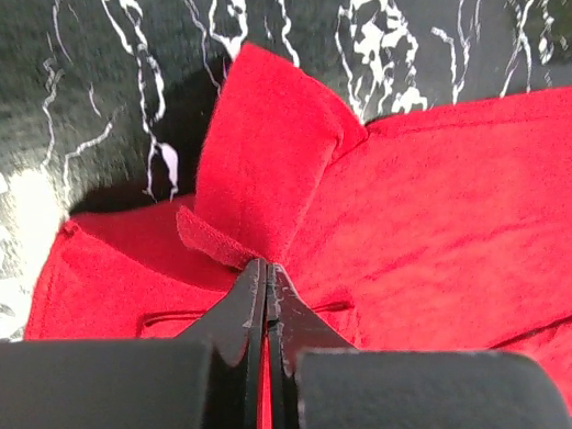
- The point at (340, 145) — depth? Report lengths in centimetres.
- 30 cm
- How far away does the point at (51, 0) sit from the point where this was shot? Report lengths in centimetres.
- 23 cm
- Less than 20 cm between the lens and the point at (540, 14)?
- No
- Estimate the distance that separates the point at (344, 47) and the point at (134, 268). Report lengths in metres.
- 0.20 m
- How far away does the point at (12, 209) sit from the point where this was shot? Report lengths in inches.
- 10 in
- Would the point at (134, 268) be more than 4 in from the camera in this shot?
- Yes
